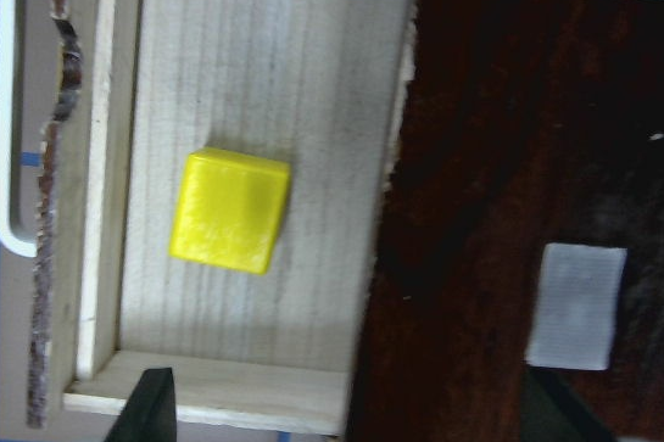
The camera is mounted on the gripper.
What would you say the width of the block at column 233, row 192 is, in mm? 47 mm
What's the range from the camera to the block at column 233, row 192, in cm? 26 cm
